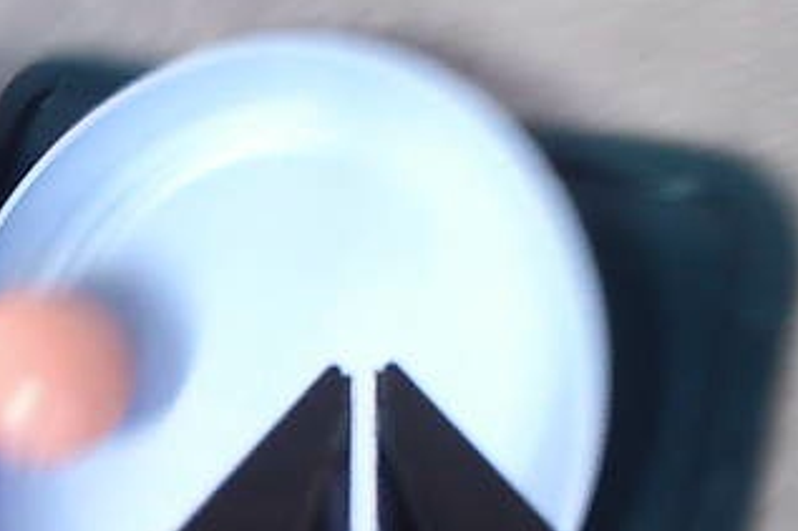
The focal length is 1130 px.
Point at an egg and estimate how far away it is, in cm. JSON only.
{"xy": [44, 368], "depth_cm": 31.0}
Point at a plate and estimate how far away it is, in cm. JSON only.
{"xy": [283, 205], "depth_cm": 33.7}
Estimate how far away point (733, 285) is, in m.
0.28
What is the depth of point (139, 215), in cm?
35.6
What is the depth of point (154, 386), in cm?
33.7
